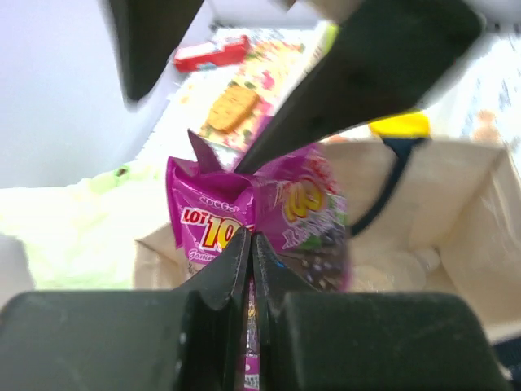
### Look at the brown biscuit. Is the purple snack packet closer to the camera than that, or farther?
Closer

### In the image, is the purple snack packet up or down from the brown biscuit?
Down

